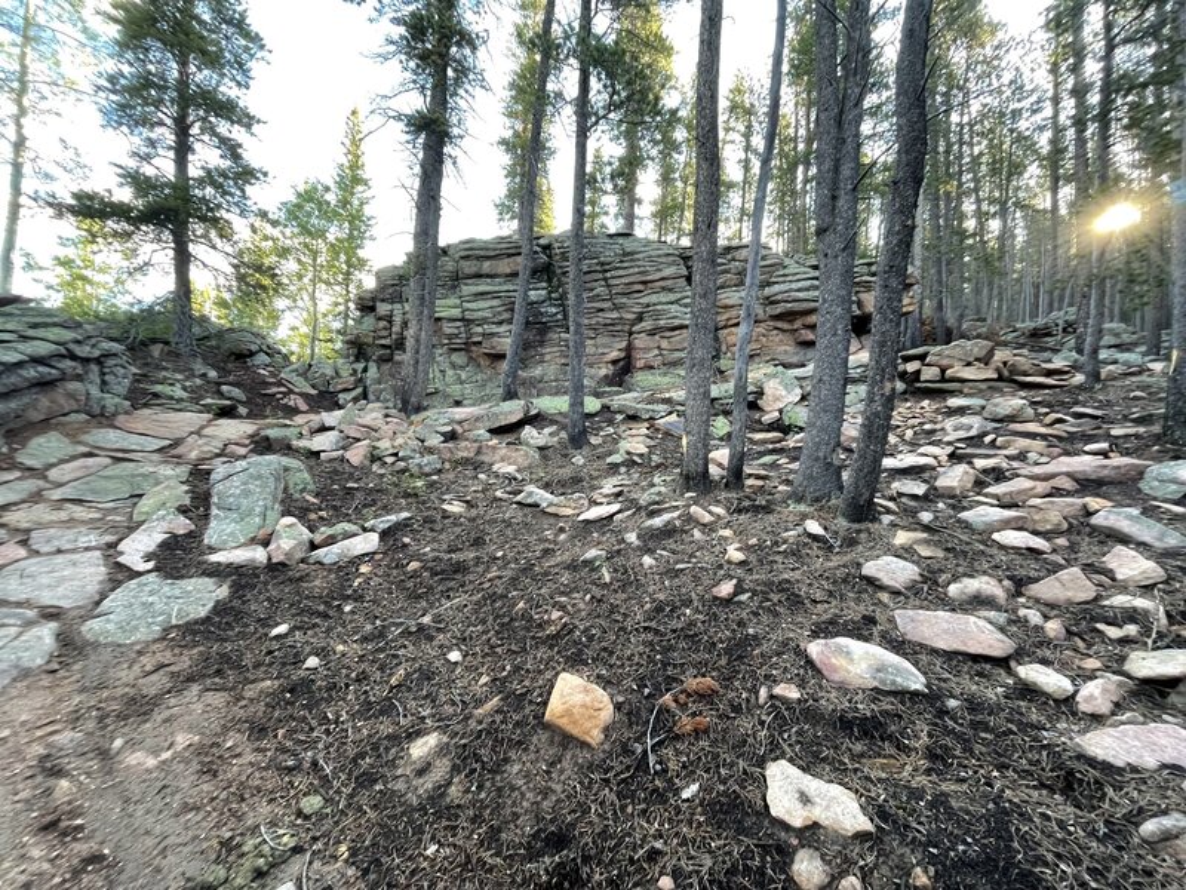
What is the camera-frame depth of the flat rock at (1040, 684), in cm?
224.2
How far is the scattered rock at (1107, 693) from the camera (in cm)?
210.8
